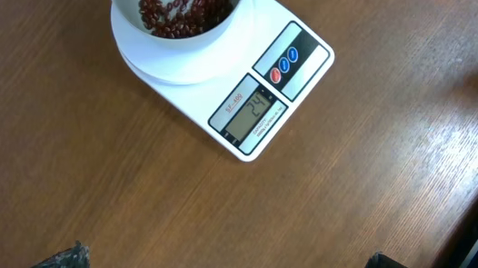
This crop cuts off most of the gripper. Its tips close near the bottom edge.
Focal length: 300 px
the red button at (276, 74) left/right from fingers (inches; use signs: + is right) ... 1.9
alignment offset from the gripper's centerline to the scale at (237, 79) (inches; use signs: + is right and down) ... 0.3, -0.6
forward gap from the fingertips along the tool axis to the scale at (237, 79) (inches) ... 9.4
